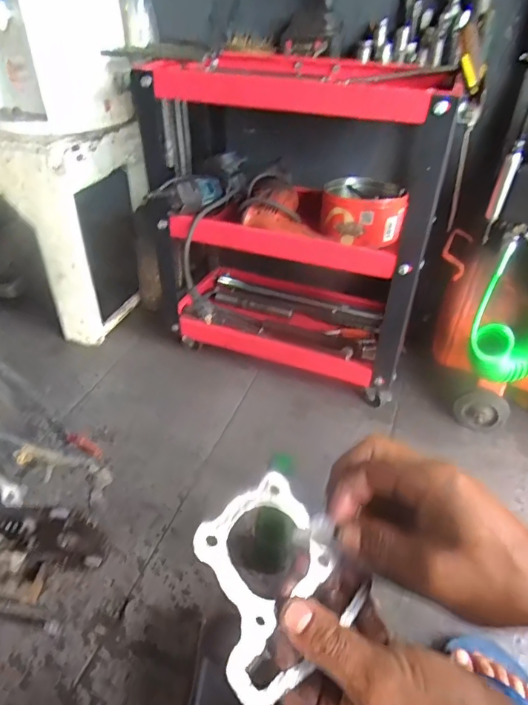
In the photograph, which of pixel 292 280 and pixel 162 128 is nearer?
pixel 162 128

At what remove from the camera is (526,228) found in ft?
2.462

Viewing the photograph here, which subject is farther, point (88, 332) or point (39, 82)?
point (88, 332)

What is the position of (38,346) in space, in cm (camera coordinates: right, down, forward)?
(-50.4, -1.4, 108.0)

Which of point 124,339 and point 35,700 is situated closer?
point 35,700

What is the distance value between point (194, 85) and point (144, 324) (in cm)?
57.7

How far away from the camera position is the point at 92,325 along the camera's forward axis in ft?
3.471

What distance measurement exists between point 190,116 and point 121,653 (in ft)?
2.891

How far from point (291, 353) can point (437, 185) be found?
0.379 meters

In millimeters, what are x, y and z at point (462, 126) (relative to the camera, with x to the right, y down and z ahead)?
(263, -299, 642)

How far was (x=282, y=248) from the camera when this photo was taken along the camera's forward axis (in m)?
0.809

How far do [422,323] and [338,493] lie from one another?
927 mm

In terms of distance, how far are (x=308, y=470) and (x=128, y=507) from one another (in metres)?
0.301

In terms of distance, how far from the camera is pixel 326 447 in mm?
872

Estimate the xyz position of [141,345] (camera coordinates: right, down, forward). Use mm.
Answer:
(-284, -16, 1120)

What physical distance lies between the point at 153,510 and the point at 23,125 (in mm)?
737

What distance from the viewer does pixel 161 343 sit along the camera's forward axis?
111.8cm

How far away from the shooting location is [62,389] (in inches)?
37.46

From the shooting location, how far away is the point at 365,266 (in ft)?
2.533

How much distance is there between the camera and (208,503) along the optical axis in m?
0.761

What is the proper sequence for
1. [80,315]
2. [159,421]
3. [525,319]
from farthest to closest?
[80,315] → [159,421] → [525,319]

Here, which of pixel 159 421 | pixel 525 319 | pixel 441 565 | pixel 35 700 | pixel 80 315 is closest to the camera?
pixel 441 565

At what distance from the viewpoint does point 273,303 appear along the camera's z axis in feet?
3.532
